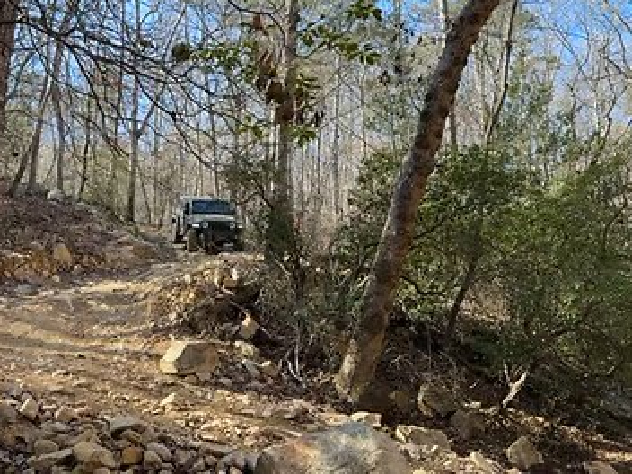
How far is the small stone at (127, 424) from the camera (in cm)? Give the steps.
Opposite edges: (108, 430), (146, 425)
Physical size ≈ 26.4 cm
Size in pixels = √((146 − 108)² + (430 − 425)²) = 38 px
Focal length ≈ 710 px
Depth = focal length × physical size / size in pixels = 710 × 26.4 / 38 = 493.3 cm
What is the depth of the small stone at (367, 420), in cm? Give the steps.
Opposite edges: (349, 416), (381, 421)
Physical size ≈ 30.2 cm
Size in pixels = √((381 − 349)² + (421 − 416)²) = 32 px
Depth = focal length × physical size / size in pixels = 710 × 30.2 / 32 = 670.1 cm
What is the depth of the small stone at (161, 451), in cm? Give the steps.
Opposite edges: (147, 444), (170, 460)
Physical size ≈ 18.6 cm
Size in pixels = √((170 − 147)² + (460 − 444)²) = 28 px
Depth = focal length × physical size / size in pixels = 710 × 18.6 / 28 = 471.6 cm
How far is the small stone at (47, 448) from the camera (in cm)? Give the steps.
Opposite edges: (33, 450), (58, 444)
Physical size ≈ 16.4 cm
Size in pixels = √((58 − 33)² + (450 − 444)²) = 26 px
Depth = focal length × physical size / size in pixels = 710 × 16.4 / 26 = 447.8 cm
